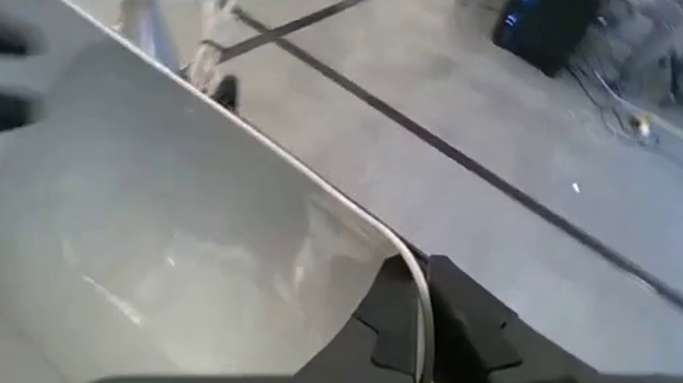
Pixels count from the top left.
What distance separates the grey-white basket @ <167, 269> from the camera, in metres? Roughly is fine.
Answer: 0.22 m.
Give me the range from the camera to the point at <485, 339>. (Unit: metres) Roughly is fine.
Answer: 0.06 m.
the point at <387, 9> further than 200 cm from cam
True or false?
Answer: True.
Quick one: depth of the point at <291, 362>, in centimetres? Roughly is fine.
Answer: 19 cm.
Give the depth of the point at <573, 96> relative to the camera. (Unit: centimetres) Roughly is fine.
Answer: 228 cm.
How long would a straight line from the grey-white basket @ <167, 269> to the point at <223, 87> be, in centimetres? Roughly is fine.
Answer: 48 cm.
